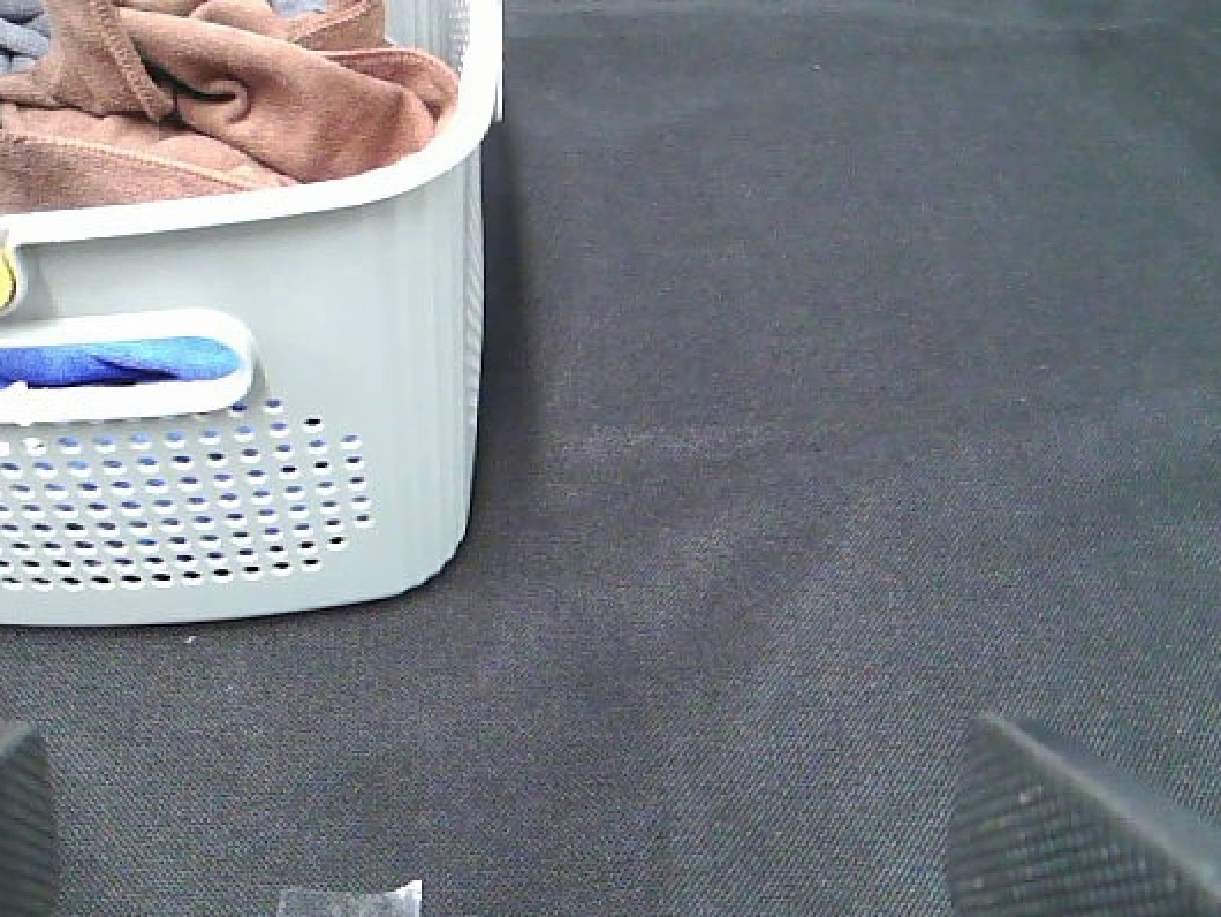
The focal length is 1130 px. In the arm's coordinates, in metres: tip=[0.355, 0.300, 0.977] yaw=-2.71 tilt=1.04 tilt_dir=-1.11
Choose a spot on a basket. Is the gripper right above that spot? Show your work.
Basket: at (236, 461)
Where the gripper would land: below the picture
Offset right in the picture: about -0.084 m
Offset up in the picture: about 0.176 m
Picture right, in the arm's axes = (cos(yaw), sin(yaw)) = (cos(-2.71), sin(-2.71)) = (-0.908, -0.418)
Picture up, in the arm's axes = (-sin(yaw), cos(yaw)) = (0.418, -0.908)
Move = offset right * picture right + offset up * picture up = -0.084 * (-0.908, -0.418) + 0.176 * (0.418, -0.908) = (0.150, -0.125) m
Target = tip + move = (0.355, 0.300) + (0.150, -0.125) = (0.505, 0.175) m
Distance to move = sqrt(0.150^2 + (-0.125)^2) = 0.195 m
Lined up (within 0.02 m)? 0.195 >= 0.02, so no
